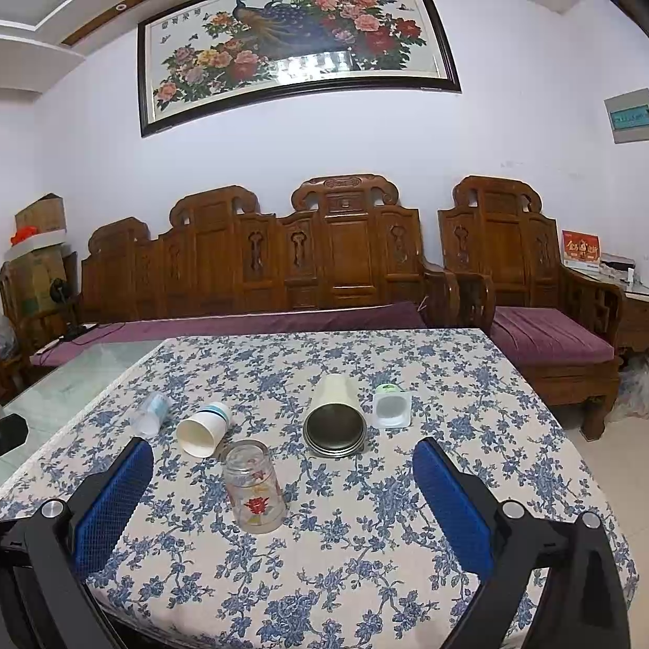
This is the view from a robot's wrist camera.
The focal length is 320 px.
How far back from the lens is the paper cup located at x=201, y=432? 46.5 cm
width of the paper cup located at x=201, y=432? 6.0 cm
